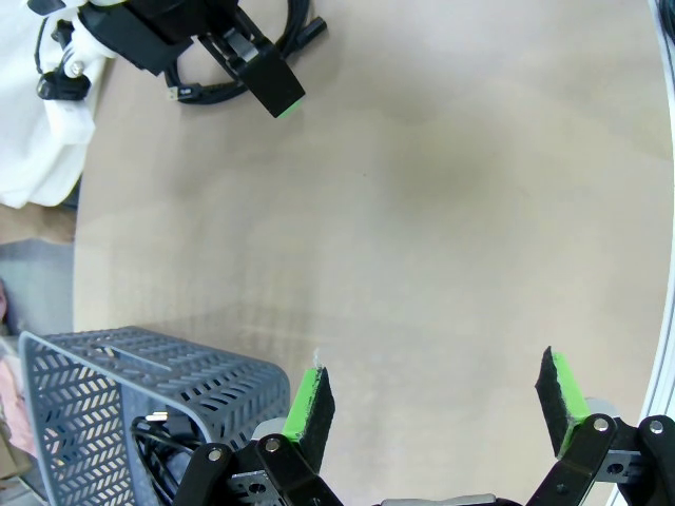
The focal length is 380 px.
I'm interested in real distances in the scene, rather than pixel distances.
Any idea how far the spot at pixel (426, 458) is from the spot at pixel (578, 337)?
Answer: 6.0 inches.
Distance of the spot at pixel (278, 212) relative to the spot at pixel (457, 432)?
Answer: 8.9 inches.
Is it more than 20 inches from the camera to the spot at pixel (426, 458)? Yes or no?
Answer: No.
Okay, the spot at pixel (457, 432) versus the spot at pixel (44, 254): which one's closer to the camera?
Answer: The spot at pixel (457, 432).
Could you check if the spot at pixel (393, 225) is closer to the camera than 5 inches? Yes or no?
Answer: No.
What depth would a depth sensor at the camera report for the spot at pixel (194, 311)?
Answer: 13.1 inches.
